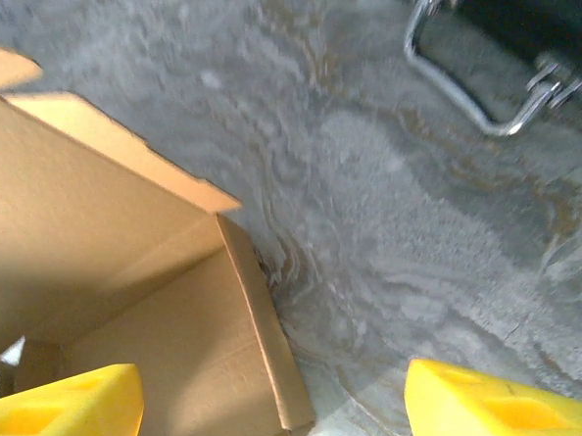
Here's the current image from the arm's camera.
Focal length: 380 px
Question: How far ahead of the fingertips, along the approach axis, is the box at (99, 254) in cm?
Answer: I'd say 15.7 cm.

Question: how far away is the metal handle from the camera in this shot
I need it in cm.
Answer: About 18.7 cm.

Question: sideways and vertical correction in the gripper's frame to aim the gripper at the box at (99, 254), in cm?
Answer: The sideways and vertical offset from the gripper's axis to the box at (99, 254) is 11.5 cm to the left and 4.8 cm down.

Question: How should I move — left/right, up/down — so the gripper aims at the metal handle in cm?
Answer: Slide 13.4 cm to the right and 5.7 cm up.

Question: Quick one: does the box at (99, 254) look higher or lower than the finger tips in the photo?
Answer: In the photo, the box at (99, 254) appears higher than the finger tips.

